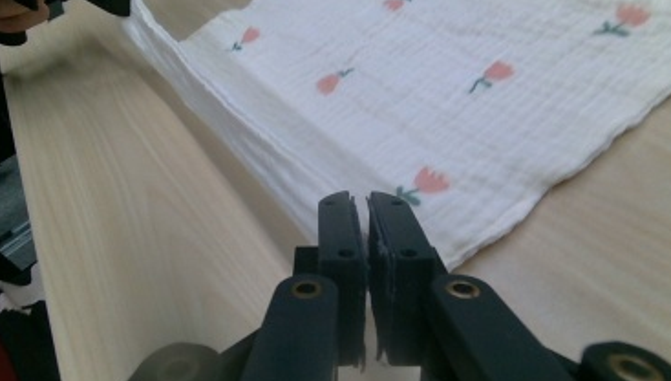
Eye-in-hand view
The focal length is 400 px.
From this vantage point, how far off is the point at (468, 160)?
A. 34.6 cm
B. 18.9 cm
B
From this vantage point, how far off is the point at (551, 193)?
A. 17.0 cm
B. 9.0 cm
A
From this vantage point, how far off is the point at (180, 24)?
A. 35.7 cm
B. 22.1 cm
A
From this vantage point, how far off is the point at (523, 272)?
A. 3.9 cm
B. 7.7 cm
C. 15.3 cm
C
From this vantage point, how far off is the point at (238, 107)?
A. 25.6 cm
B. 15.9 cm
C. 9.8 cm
A
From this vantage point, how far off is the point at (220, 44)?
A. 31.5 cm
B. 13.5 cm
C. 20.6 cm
A
